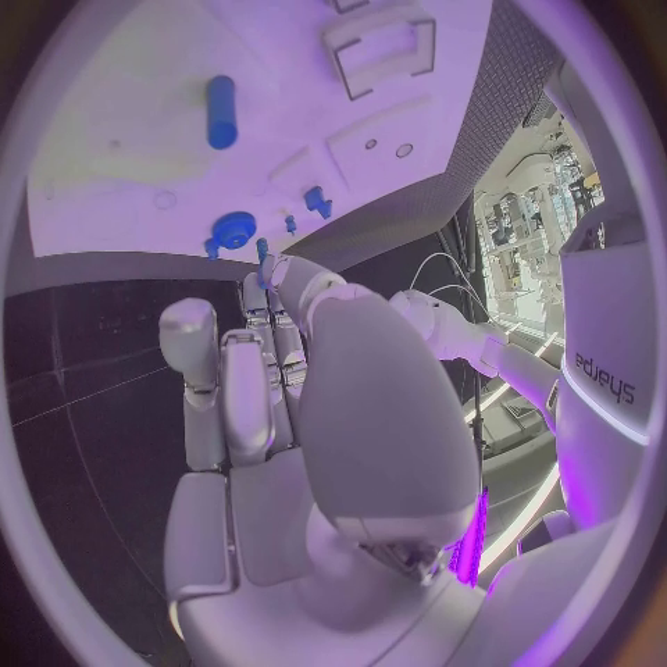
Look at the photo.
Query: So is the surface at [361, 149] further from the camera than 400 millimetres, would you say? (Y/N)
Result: N
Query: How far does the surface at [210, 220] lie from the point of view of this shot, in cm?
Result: around 18.5 centimetres
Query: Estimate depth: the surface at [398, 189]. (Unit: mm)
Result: around 269 millimetres
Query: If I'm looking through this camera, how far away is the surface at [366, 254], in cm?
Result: around 64.8 centimetres
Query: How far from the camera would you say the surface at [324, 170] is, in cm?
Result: around 18.1 centimetres
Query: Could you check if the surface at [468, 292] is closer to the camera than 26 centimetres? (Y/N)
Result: N
